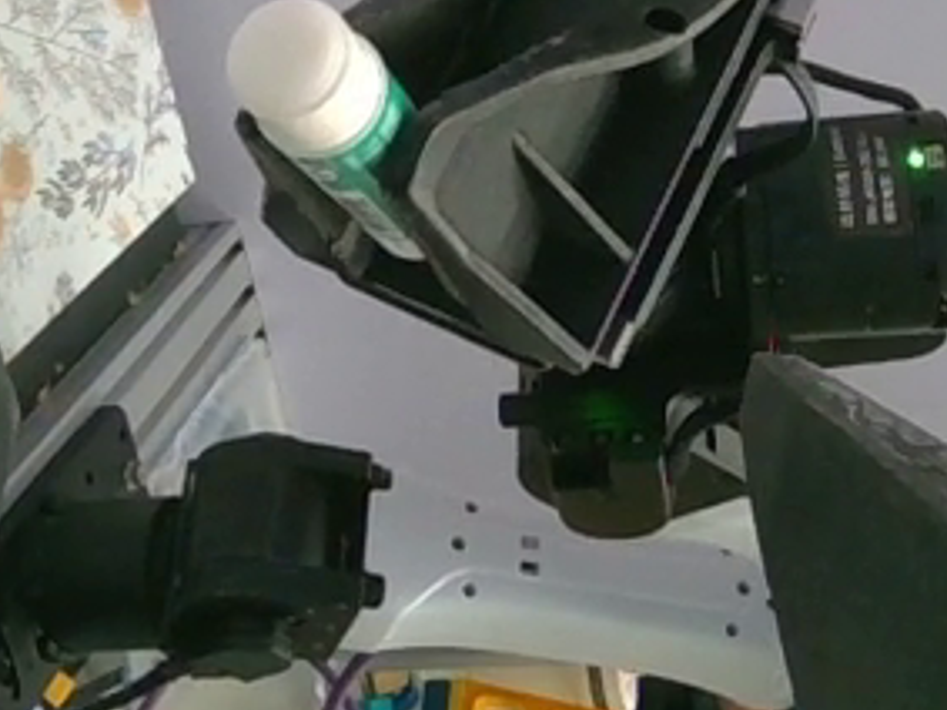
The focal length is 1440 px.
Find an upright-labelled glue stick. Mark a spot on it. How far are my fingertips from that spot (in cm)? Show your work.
Where the fingertips would meet: at (363, 381), depth ≈ 14.9 cm
Upright-labelled glue stick: at (312, 85), depth ≈ 19.1 cm
Ahead = object depth − fingertip depth = 19.1 − 14.9 = 4.2 cm
Right of the fingertips ≈ -0.7 cm
Down from the fingertips ≈ -3.4 cm
Total distance = √(ahead² + right² + down²) = √(4.2² + (-0.7)² + (-3.4)²) = 5.4 cm
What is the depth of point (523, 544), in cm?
56.7
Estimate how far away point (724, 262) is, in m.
0.367
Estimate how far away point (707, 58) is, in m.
0.281
